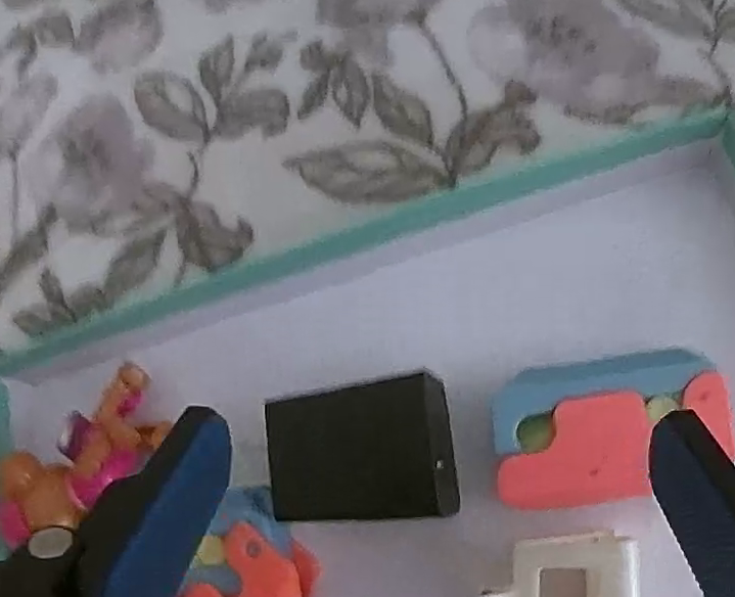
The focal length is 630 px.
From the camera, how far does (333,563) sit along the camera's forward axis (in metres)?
0.20

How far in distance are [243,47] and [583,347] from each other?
0.20 meters

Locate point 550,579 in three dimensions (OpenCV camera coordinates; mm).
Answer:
(48, 78, 156)

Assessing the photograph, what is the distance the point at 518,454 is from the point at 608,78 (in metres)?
0.15

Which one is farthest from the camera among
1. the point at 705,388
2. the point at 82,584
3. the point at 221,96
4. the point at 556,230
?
the point at 221,96

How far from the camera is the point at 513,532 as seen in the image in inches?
7.33

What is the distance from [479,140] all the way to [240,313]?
0.359 feet

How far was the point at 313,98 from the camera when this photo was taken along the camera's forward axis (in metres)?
0.25

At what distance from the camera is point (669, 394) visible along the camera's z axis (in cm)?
16.6

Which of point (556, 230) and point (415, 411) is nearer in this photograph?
point (415, 411)

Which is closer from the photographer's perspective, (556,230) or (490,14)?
(556,230)

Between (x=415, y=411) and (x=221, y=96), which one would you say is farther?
(x=221, y=96)

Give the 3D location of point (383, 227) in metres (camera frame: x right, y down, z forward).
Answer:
(0.005, -0.022, 0.199)

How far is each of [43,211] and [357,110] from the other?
16.2cm

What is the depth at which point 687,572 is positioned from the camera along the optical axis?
0.17 meters

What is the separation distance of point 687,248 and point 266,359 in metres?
0.15

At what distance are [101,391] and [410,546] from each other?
5.34 inches

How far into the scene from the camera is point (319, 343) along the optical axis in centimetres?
22.0

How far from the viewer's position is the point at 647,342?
19.1cm

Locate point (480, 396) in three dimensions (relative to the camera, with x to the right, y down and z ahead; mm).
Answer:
(36, 32, 201)

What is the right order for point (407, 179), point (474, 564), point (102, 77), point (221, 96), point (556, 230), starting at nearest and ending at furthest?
point (474, 564) < point (556, 230) < point (407, 179) < point (221, 96) < point (102, 77)

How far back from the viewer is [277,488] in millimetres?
183

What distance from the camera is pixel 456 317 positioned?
0.21 metres
